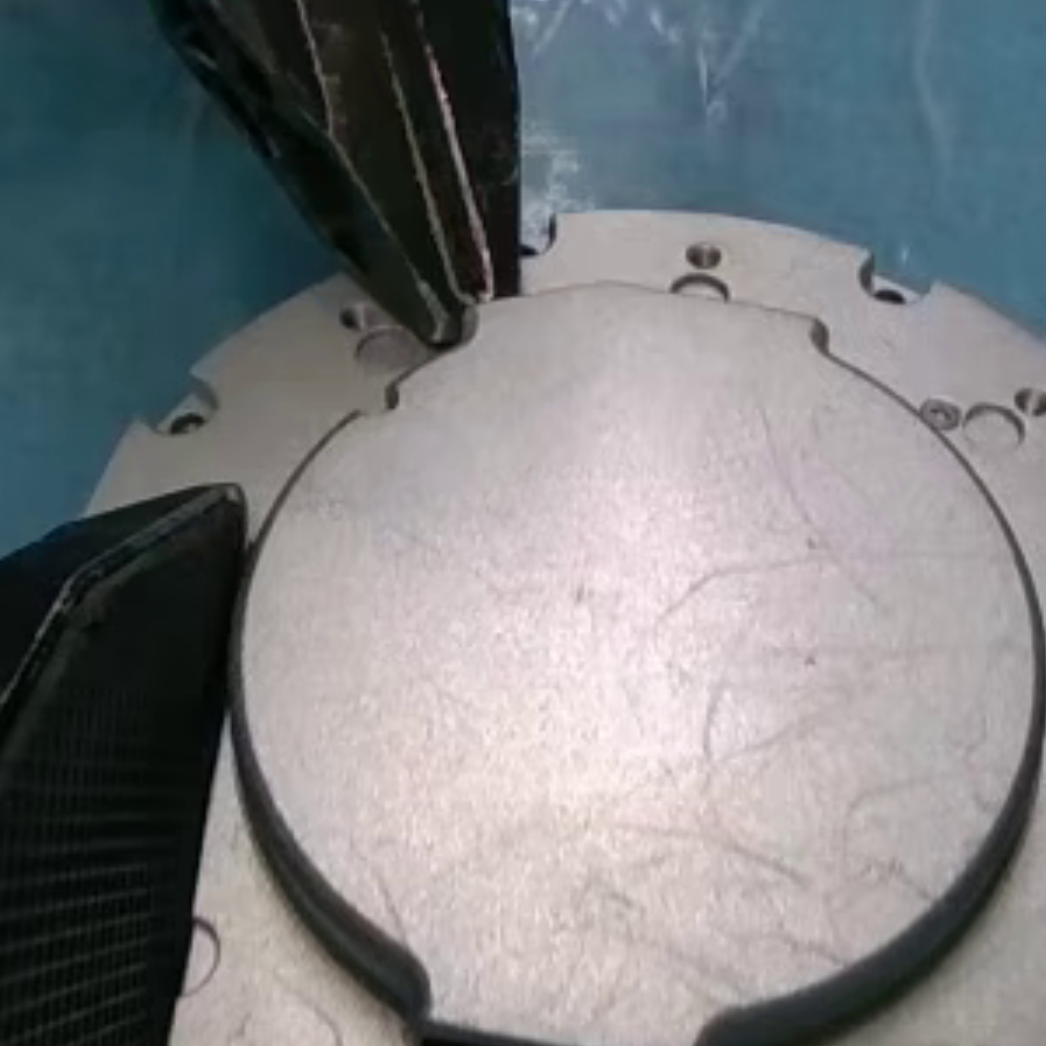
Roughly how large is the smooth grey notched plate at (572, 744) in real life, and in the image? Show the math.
True size ≈ 5.4 cm
Endpoints: (319, 935), (954, 458)
Size in pixels = √((954 − 319)² + (935 − 458)²) = 794 px
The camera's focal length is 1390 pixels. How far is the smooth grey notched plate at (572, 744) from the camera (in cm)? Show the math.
Depth = focal length × true size / size in pixels = 1390 × 5.4 / 794 = 9.5 cm
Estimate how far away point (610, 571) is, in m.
0.094
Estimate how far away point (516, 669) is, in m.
0.089
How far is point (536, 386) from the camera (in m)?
0.105
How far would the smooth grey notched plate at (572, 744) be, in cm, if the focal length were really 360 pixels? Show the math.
Depth = focal length × true size / size in pixels = 360 × 5.4 / 794 = 2.4 cm
